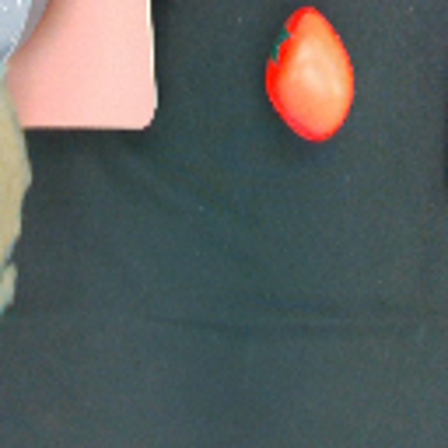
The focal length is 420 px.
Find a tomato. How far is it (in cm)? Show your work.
Pixel: (309, 71)
Edges: (267, 75), (351, 75)
Size in the image = 351 - 267 = 84 px
True size ≈ 5.6 cm
Depth = focal length × true size / size in the image = 420 × 5.6 / 84 = 28.0 cm
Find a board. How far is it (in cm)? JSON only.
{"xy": [78, 71], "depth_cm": 26.9}
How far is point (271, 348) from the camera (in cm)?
37.4
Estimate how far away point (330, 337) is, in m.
0.372
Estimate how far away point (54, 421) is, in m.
0.399
